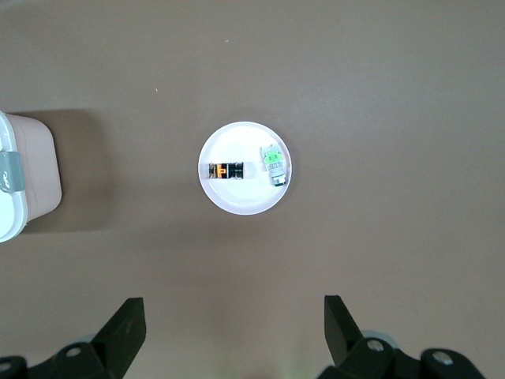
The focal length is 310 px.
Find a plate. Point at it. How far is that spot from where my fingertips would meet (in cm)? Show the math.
Where the fingertips would meet: at (234, 302), depth ≈ 16.4 cm
Plate: at (239, 141), depth ≈ 60.6 cm
Ahead = object depth − fingertip depth = 60.6 − 16.4 = 44.2 cm
Right of the fingertips ≈ -1.9 cm
Down from the fingertips ≈ -15.7 cm
Distance = √(ahead² + right² + down²) = √(44.2² + (-1.9)² + (-15.7)²) = 46.9 cm
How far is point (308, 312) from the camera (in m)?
0.667
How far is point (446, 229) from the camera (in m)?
0.619
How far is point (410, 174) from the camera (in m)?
0.605
